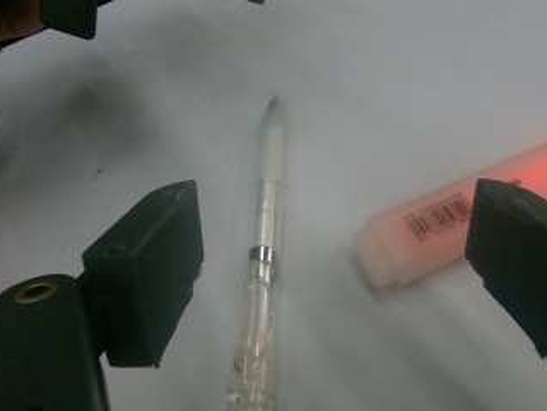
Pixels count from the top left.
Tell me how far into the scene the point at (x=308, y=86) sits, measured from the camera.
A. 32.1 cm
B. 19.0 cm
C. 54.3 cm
B

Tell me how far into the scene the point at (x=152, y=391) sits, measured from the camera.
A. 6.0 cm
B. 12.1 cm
B

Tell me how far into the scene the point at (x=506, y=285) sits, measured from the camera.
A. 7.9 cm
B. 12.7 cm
A

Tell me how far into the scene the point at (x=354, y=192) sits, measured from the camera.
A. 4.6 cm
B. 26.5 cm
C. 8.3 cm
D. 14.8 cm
D

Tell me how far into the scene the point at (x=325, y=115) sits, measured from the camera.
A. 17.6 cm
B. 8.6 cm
A

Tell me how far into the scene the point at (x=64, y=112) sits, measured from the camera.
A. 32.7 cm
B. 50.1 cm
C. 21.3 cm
C

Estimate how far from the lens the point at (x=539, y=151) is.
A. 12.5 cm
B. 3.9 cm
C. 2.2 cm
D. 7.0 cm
A

